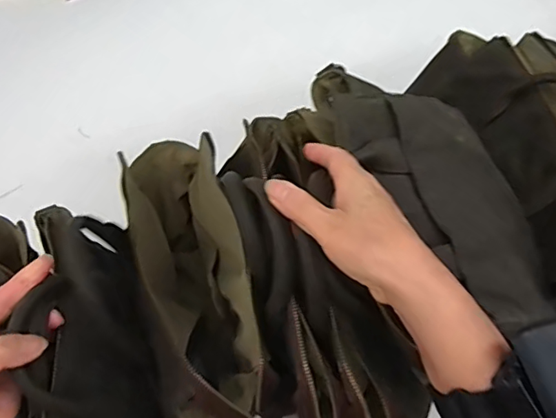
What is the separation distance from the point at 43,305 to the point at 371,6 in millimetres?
708

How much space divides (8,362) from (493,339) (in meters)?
0.306

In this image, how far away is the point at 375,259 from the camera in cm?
30.7

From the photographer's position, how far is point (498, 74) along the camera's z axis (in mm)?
526

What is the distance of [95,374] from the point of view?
0.400 m

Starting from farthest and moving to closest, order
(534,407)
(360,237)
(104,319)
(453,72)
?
(453,72) > (104,319) > (360,237) > (534,407)

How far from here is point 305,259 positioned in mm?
370

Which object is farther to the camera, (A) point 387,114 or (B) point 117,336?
(A) point 387,114

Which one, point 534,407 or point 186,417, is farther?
point 186,417

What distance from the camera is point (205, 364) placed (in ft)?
1.563

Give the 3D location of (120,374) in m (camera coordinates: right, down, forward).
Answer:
(-0.128, 0.134, 0.413)

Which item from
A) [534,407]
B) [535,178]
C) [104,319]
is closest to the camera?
[534,407]

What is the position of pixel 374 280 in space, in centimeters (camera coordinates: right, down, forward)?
(5.9, 4.4, 31.2)

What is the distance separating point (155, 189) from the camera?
1.769 feet

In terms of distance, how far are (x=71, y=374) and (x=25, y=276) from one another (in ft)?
0.274

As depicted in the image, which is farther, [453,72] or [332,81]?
[453,72]

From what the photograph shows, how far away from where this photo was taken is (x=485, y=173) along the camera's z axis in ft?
1.559

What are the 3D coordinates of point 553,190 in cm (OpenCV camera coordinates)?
(25.7, -1.7, 47.5)

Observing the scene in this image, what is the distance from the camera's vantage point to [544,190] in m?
0.482

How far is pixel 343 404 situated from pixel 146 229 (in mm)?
252

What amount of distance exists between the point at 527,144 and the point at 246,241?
311 mm

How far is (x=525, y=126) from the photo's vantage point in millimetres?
518

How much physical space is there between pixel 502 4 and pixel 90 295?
2.500 ft
